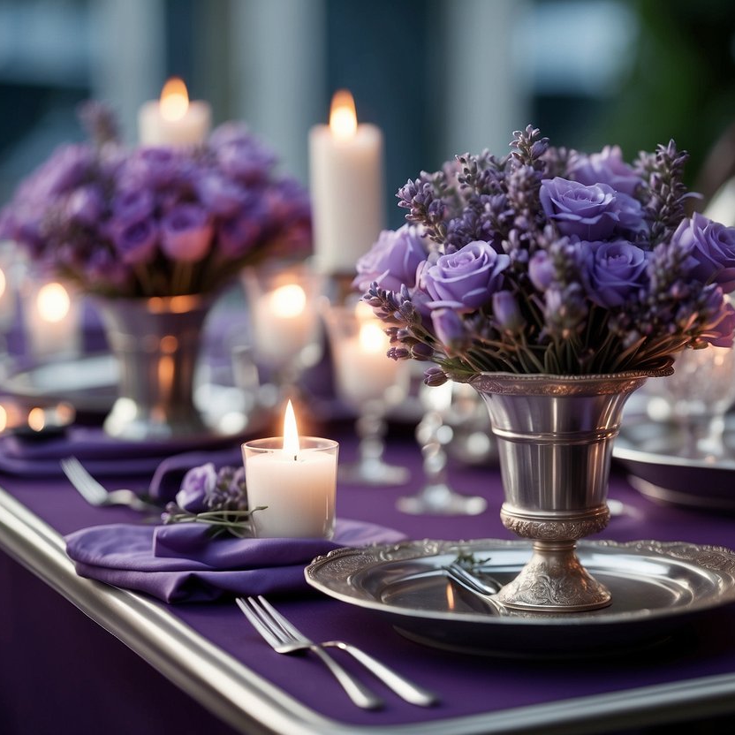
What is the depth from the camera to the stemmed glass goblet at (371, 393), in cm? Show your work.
Edges: (361, 300), (380, 484)
Physical size across the line of sight ≈ 21.9 cm
Apparent size = √((380 - 361)² + (484 - 300)²) = 185 px
Focal length ≈ 1390 px
Distance = focal length × physical size / apparent size = 1390 × 21.9 / 185 = 164.5 cm
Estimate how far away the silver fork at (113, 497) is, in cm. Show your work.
Edges: (63, 459), (157, 513)
Physical size across the line of sight ≈ 11.9 cm
Apparent size = √((157 - 63)² + (513 - 459)²) = 108 px
Distance = focal length × physical size / apparent size = 1390 × 11.9 / 108 = 153.2 cm
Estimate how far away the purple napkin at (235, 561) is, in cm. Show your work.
Edges: (64, 542), (406, 538)
Physical size across the line of sight ≈ 28.8 cm
Apparent size = √((406 - 64)² + (542 - 538)²) = 342 px
Distance = focal length × physical size / apparent size = 1390 × 28.8 / 342 = 117.1 cm
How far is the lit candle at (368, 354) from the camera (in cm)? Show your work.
Edges: (361, 301), (361, 406)
Physical size across the line of sight ≈ 12.4 cm
Apparent size = 406 - 301 = 105 px
Distance = focal length × physical size / apparent size = 1390 × 12.4 / 105 = 164.2 cm
